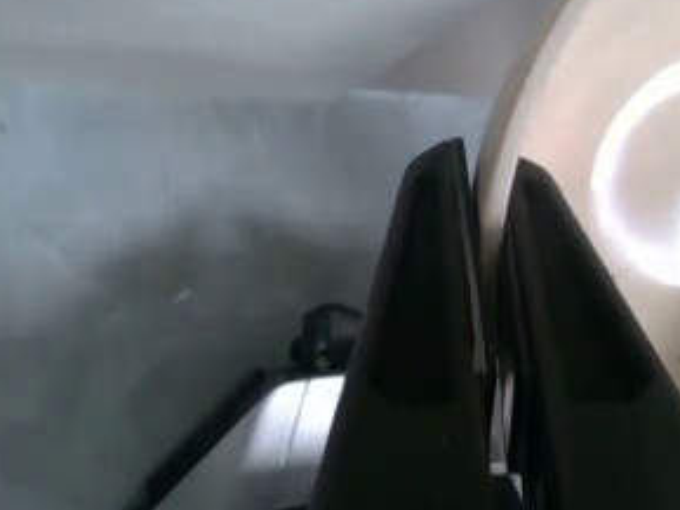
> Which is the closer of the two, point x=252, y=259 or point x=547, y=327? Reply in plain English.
When point x=252, y=259 and point x=547, y=327 are compared by distance to the camera, the closer is point x=547, y=327.
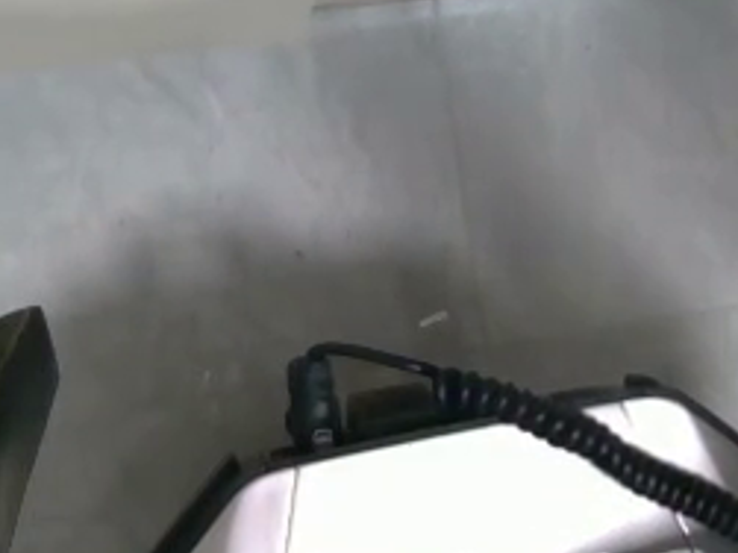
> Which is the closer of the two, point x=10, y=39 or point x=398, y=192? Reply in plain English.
When point x=10, y=39 and point x=398, y=192 are compared by distance to the camera, the closer is point x=10, y=39.
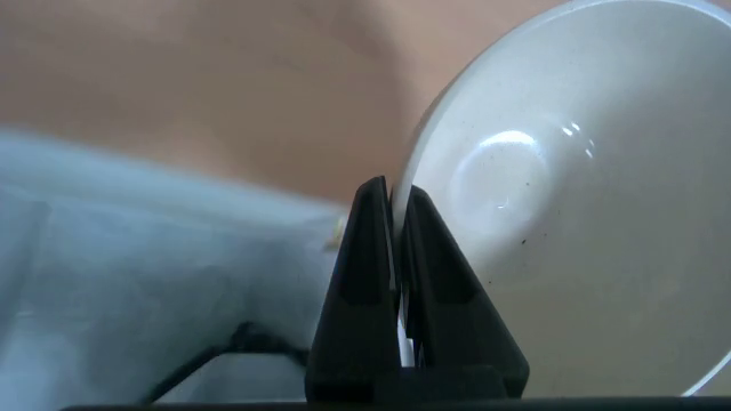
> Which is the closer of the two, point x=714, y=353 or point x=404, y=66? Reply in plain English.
When point x=714, y=353 and point x=404, y=66 are compared by distance to the camera, the closer is point x=714, y=353.
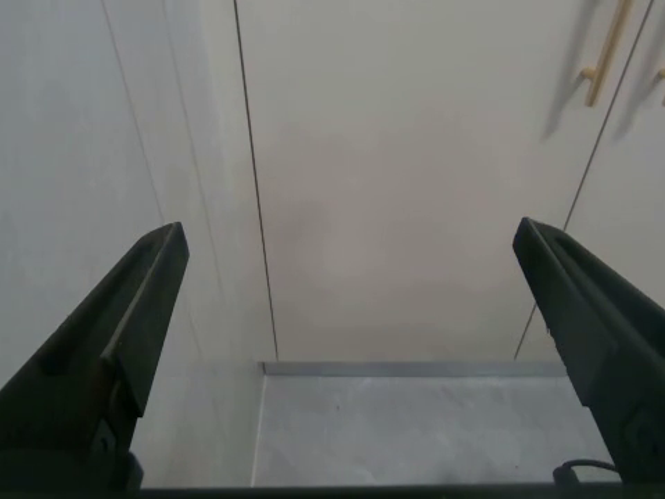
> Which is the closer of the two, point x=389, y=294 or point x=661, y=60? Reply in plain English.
When point x=389, y=294 and point x=661, y=60 are compared by distance to the camera, the closer is point x=661, y=60.
